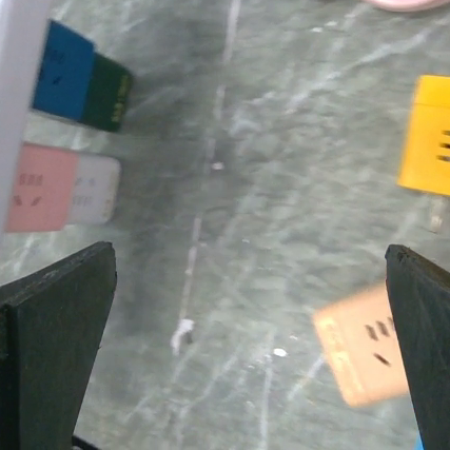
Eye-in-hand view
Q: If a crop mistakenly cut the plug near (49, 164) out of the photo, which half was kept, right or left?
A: right
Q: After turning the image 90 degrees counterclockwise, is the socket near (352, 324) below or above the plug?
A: above
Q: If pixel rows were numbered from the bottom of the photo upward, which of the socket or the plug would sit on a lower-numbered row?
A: the socket
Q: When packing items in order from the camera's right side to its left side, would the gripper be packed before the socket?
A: no
